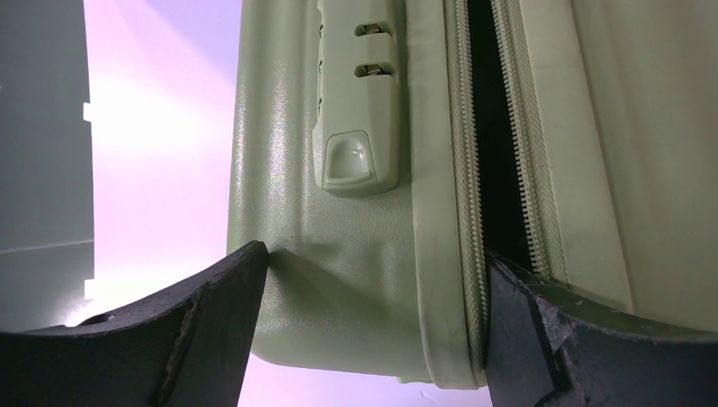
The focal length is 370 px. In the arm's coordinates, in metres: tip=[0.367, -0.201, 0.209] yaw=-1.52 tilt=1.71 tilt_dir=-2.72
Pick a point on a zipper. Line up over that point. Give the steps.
Zipper: pixel (470, 235)
Going straight down, the gripper lands at: (648, 232)
Error right in the image: about -0.020 m
Error up in the image: about 0.001 m
Image right, in the arm's axes = (cos(yaw), sin(yaw)) = (cos(-1.52), sin(-1.52)) = (0.051, -0.999)
Image up, in the arm's axes = (-sin(yaw), cos(yaw)) = (0.999, 0.051)
Move = error right * image right + error up * image up = -0.020 * (0.051, -0.999) + 0.001 * (0.999, 0.051) = (0.000, 0.020) m
New position = tip + move = (0.367, -0.201) + (0.000, 0.020) = (0.367, -0.181) m
Length of the move = sqrt(0.000^2 + 0.020^2) = 0.02000 m
Lined up before moving (within 0.02 m)? 0.02000 >= 0.02, so no
